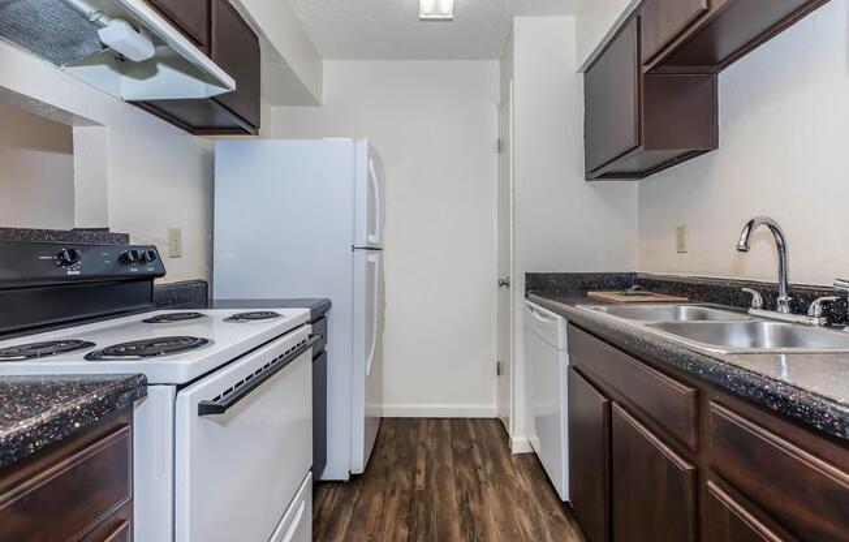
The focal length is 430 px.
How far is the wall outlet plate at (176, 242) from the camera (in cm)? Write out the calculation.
Opposite edges: (175, 228), (175, 258)
Physical size ≈ 12.9 cm
Size in the image = 258 − 228 = 30 px
Distance = focal length × physical size / size in the image = 430 × 12.9 / 30 = 184.9 cm
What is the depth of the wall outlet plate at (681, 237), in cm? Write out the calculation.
Opposite edges: (681, 225), (681, 253)
Physical size ≈ 13.1 cm
Size in the image = 253 − 225 = 28 px
Distance = focal length × physical size / size in the image = 430 × 13.1 / 28 = 201.2 cm
